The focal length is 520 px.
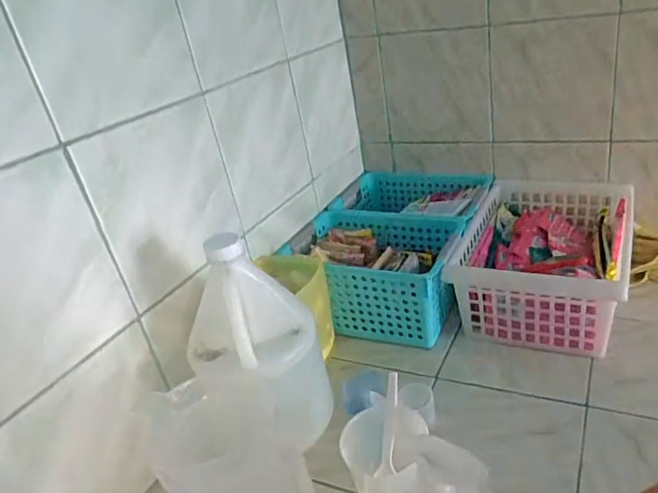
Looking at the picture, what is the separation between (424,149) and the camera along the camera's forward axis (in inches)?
38.27

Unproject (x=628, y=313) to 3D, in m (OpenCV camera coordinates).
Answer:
(0.459, 0.103, 0.748)

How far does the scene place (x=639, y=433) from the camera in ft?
1.88

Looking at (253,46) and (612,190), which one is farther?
(612,190)

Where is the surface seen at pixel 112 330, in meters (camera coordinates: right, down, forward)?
(-0.230, 0.091, 0.591)

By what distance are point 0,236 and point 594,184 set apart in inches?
33.28

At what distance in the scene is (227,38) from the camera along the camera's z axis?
76.2 centimetres

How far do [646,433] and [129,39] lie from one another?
760mm

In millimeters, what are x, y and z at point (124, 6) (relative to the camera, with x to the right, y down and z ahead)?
(-225, -269, 614)

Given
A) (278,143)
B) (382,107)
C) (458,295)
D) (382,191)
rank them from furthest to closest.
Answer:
(382,191) > (382,107) > (278,143) > (458,295)

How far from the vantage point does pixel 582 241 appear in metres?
0.85

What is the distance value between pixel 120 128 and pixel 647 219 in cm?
77.8

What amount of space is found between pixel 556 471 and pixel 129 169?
0.57 meters

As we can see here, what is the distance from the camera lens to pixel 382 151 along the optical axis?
100.5cm

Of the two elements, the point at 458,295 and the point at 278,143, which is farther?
the point at 278,143

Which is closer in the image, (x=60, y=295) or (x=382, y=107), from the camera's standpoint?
(x=60, y=295)

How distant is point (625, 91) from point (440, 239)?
413mm

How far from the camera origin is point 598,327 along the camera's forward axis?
660 mm

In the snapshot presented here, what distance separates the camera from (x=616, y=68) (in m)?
0.82

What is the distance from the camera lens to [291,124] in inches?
33.51

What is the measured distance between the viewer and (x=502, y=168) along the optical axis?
2.999ft

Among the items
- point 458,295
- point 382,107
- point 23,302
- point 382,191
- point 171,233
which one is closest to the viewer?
point 23,302

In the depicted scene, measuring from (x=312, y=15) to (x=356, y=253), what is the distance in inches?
15.02
